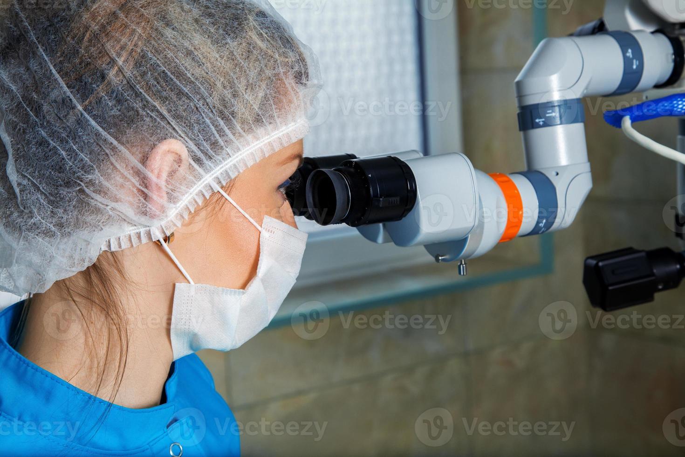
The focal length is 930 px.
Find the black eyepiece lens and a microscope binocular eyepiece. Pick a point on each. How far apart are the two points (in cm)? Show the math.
Black eyepiece lens: at (327, 197), depth ≈ 67.6 cm
Microscope binocular eyepiece: at (362, 192), depth ≈ 64.7 cm
Difference across the image ≈ 2.5 cm
Depth difference = 67.6 − 64.7 = 2.9 cm
Total distance = √(difference across the image² + depth difference²) = √(2.5² + 2.9²) = 3.8 cm
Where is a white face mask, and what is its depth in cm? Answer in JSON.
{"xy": [236, 306], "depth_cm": 71.4}
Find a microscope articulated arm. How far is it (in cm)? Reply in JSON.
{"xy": [559, 131], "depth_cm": 74.0}
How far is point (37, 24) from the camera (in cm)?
64.2
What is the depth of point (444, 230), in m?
0.676
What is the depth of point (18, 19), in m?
0.650
